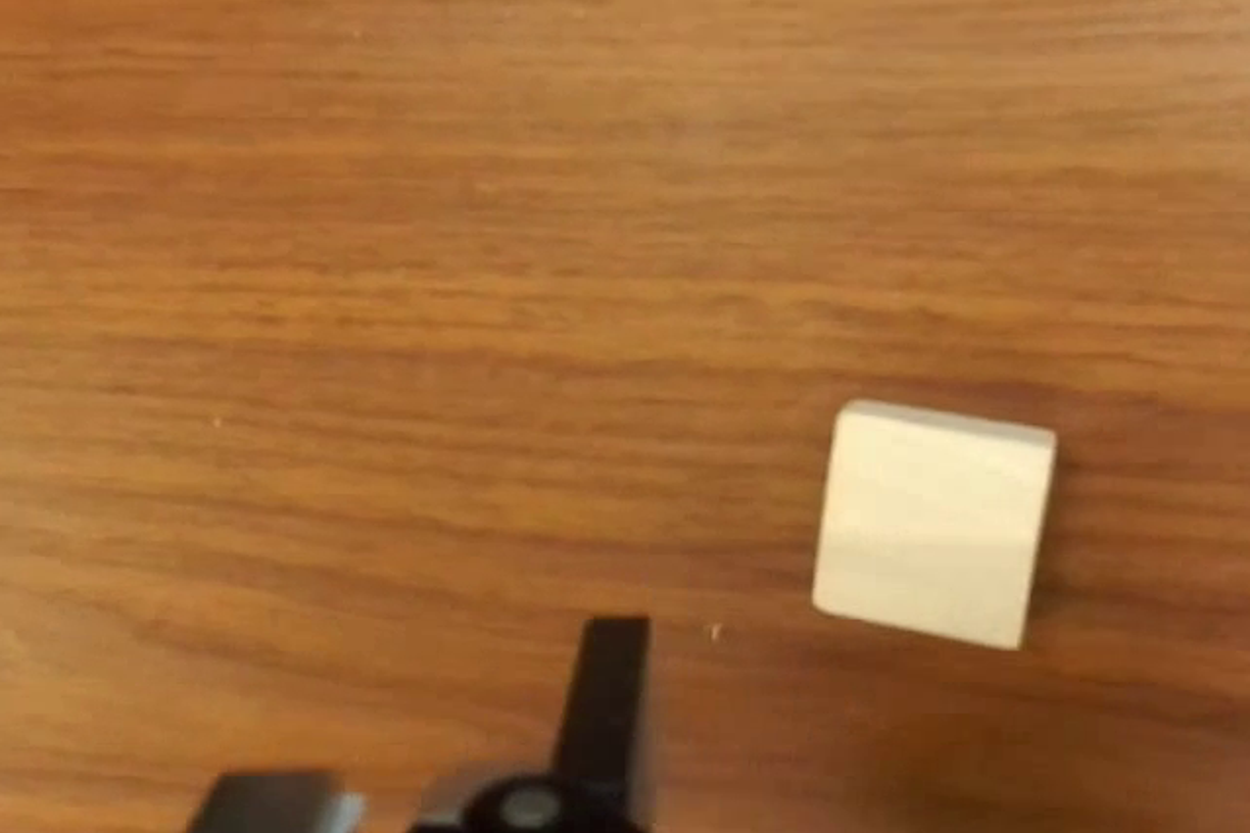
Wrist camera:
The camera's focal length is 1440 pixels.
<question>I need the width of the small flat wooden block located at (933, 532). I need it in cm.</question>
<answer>3.3 cm.</answer>
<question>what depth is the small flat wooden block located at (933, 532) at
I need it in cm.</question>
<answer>21.5 cm.</answer>
